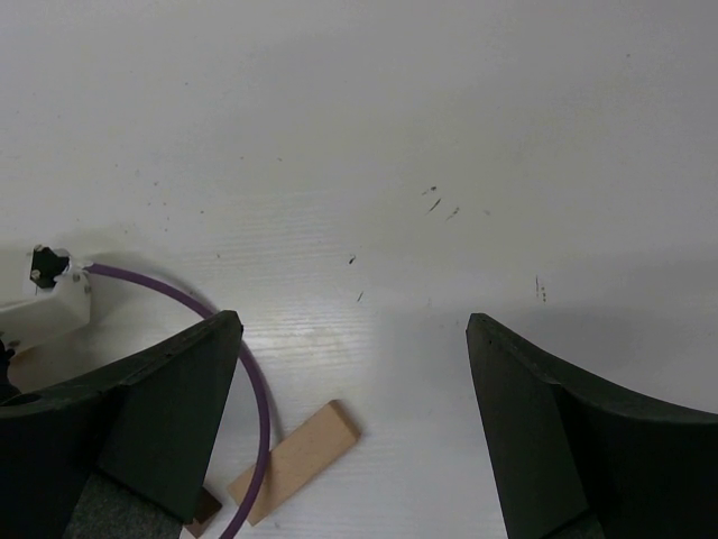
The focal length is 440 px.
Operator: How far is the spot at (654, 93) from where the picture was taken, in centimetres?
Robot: around 28.8 centimeters
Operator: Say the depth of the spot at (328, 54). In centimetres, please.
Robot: around 32.7 centimeters
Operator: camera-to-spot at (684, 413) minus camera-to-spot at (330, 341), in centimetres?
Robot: around -23.0 centimeters
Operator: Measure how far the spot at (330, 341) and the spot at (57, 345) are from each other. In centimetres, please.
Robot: around 21.2 centimeters
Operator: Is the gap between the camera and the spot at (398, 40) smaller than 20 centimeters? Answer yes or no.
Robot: no
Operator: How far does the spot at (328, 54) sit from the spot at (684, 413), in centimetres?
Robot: around 32.5 centimeters
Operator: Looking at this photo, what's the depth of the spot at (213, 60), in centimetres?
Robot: around 34.1 centimeters
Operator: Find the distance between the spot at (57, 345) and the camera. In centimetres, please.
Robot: around 33.0 centimeters
